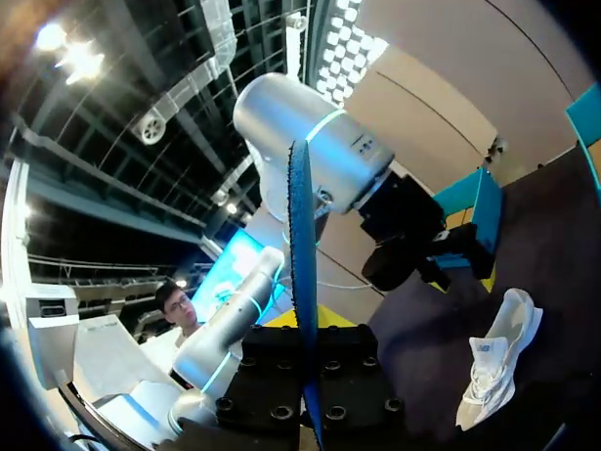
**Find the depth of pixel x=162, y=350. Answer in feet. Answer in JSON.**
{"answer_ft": 8.5}

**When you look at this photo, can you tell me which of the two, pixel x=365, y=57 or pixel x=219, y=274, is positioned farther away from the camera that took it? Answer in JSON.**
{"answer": "pixel x=365, y=57"}

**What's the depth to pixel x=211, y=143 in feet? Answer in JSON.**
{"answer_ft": 16.2}

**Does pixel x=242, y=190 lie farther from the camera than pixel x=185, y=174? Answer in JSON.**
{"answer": true}

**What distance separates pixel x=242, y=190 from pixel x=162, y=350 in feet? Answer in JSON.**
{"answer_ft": 17.1}

